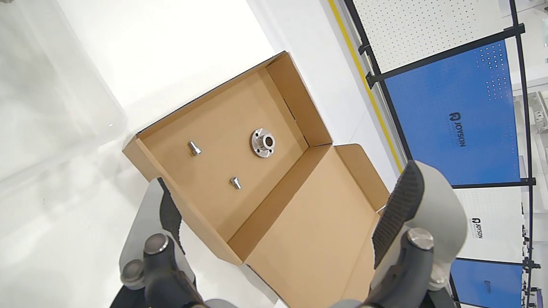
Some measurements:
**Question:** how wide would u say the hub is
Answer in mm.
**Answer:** 47

